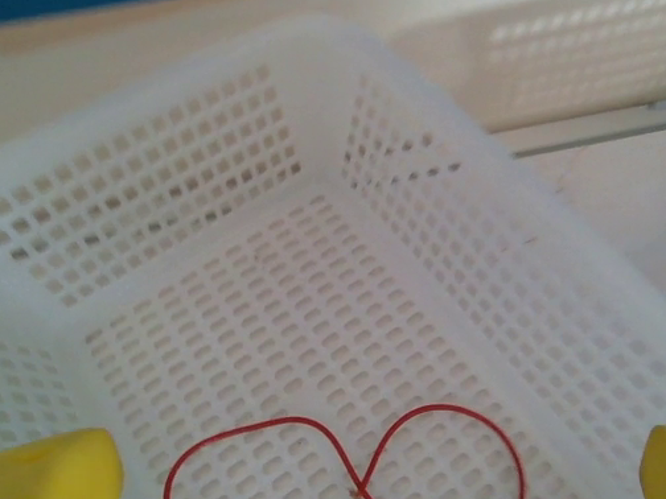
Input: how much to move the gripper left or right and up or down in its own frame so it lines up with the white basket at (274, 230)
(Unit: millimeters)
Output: 65 to the left, 54 down
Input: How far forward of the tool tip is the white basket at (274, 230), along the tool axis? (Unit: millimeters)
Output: 238
